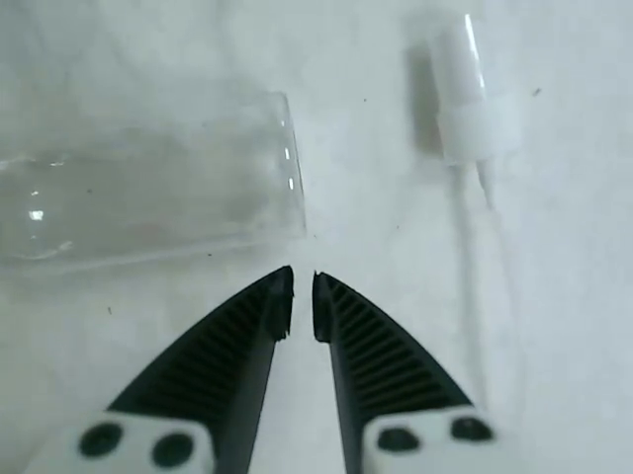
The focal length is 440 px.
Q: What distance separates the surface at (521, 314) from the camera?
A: 17.1 cm
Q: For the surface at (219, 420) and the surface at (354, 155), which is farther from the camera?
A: the surface at (354, 155)
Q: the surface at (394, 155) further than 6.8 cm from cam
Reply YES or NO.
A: YES
